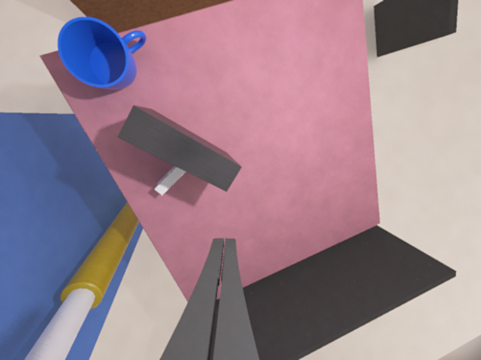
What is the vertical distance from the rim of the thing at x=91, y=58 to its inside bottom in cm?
8.2

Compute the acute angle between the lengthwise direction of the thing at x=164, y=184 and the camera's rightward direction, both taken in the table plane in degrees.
43

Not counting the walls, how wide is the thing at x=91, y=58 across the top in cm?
9.0

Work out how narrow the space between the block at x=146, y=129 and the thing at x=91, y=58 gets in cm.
5.1

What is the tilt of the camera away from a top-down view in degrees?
22

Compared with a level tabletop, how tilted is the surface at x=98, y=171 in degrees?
90

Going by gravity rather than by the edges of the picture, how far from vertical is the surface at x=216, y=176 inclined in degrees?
90

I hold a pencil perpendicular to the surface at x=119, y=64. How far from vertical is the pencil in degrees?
0

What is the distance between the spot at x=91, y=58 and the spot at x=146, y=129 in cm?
22.5

